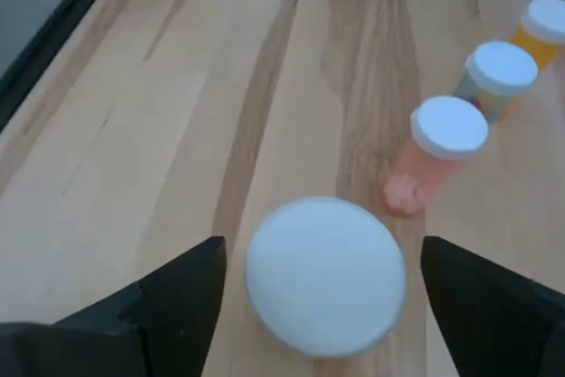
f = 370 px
Ignoring sideways offset, the orange medicine bottle at (448, 122) is ahead of the fingertips along the approach axis by 3.7 cm.
In the photo, the orange medicine bottle at (448, 122) is found to the right of the gripper.
The gap between the jaw tips and the white cap at (324, 257) is about 0.8 cm.
To line the gripper up with the orange medicine bottle at (448, 122) in its own frame, it must move 3.0 cm up.
